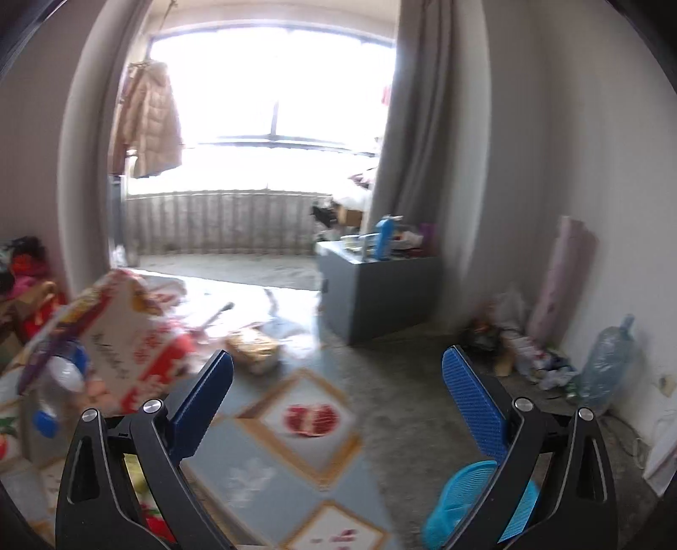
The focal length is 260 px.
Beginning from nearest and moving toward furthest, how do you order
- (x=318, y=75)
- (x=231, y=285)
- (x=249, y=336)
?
(x=249, y=336) < (x=231, y=285) < (x=318, y=75)

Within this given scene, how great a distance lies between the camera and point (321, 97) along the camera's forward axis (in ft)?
6.72

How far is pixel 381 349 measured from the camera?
117.5 centimetres

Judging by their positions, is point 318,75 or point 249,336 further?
point 318,75

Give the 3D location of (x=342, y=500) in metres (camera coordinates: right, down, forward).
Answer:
(0.006, 0.198, 0.171)

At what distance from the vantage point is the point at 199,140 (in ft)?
6.16

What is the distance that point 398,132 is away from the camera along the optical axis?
4.070ft

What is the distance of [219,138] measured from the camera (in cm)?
193.2

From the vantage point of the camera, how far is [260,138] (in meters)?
2.05

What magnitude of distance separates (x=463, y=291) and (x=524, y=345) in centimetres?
44.7

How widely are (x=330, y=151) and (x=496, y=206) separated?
1603mm

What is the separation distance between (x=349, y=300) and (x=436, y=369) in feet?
1.64

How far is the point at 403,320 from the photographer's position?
1.33 metres

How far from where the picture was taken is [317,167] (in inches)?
88.00

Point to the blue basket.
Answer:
(461, 504)

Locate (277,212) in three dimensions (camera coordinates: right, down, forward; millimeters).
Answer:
(-533, -612, 2290)

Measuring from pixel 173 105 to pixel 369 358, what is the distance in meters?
2.21

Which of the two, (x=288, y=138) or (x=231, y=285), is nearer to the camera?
(x=231, y=285)
